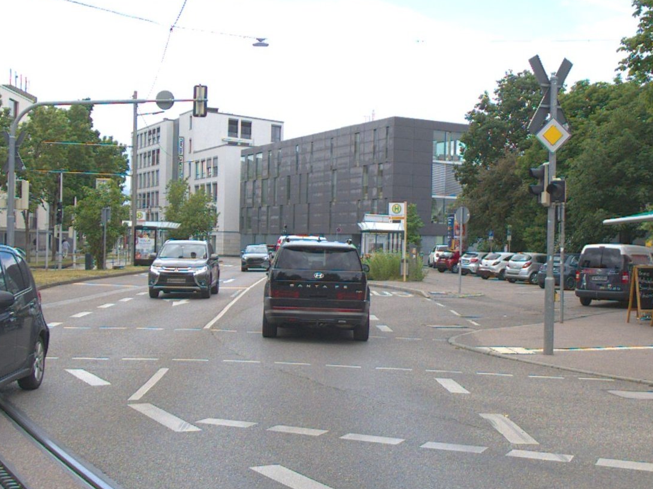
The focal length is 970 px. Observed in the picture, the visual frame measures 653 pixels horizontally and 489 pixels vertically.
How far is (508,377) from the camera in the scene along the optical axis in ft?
42.7

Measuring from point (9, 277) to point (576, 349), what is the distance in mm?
9997

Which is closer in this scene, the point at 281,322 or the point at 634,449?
the point at 634,449

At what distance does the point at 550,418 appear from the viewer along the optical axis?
9308mm

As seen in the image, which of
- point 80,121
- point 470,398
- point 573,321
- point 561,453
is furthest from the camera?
point 80,121

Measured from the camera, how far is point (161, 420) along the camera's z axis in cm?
874

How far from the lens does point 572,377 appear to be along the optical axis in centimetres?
1339

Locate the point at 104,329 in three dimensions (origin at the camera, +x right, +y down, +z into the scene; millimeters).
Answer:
(-4175, 1525, 18252)

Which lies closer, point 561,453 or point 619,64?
point 561,453

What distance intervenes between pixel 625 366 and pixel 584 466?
756 cm

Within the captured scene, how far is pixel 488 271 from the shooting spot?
51.5 metres

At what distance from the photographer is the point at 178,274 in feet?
94.3

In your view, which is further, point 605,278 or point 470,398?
point 605,278

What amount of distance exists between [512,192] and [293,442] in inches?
2090

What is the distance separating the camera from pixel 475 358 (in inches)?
604

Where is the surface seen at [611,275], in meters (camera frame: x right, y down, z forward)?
(8.36, 0.87, 28.33)

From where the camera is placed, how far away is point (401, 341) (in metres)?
17.6

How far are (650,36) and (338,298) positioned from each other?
19165 mm

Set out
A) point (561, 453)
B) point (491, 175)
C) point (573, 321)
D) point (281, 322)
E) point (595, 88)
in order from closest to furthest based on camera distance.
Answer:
point (561, 453), point (281, 322), point (573, 321), point (595, 88), point (491, 175)

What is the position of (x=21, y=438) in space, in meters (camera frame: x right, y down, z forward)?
(-2.44, 1.48, 7.75)

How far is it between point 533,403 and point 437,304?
60.9 feet

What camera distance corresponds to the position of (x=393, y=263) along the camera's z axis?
1826 inches

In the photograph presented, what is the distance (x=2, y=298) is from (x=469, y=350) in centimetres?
913
